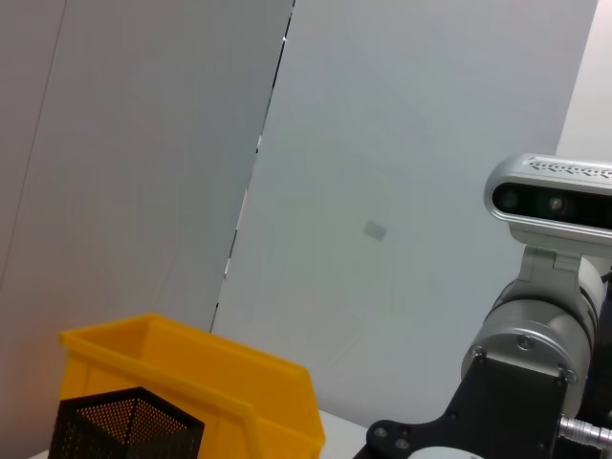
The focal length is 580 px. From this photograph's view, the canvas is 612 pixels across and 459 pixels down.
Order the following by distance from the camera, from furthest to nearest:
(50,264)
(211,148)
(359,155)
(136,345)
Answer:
(359,155), (211,148), (136,345), (50,264)

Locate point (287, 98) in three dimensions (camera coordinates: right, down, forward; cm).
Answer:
(-1.7, -19.1, 83.8)

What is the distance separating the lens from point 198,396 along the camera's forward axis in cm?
45.1

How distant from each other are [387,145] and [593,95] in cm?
44.4

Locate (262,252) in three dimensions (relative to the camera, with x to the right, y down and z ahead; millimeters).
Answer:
(-54, 31, 852)

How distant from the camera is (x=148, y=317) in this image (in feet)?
2.009

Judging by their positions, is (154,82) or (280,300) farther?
(280,300)

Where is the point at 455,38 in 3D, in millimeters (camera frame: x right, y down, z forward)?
(208, -258, 783)

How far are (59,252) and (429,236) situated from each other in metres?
0.477

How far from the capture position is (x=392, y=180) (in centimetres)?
80.8

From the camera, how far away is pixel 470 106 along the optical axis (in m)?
0.781

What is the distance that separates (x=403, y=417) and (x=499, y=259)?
0.257m

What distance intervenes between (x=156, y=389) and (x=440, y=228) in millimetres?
468

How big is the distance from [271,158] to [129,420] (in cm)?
47.9

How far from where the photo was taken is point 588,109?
100.8 centimetres

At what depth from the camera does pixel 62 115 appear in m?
0.498

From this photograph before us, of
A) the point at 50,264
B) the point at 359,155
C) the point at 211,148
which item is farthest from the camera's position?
the point at 359,155

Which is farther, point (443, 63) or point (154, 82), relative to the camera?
point (443, 63)

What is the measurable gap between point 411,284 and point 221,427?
0.426 meters

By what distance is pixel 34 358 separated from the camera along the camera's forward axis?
542 mm

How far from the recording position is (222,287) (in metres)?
0.868

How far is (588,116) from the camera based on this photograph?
100.8 cm
